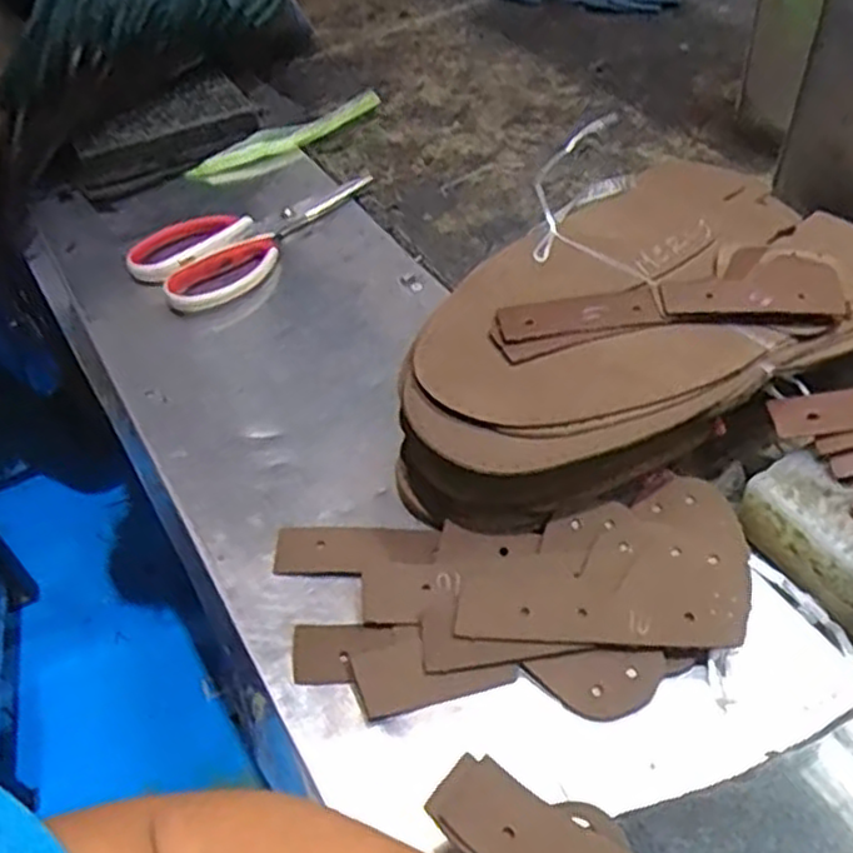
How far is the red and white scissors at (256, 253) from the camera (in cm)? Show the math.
Edges: (131, 247), (364, 188)
True size across the line of sight ≈ 19.7 cm
Size in the image = √((364 − 131)² + (247 − 188)²) = 240 px
Focal length ≈ 840 px
Depth = focal length × true size ÷ size in the image = 840 × 19.7 ÷ 240 = 69.0 cm
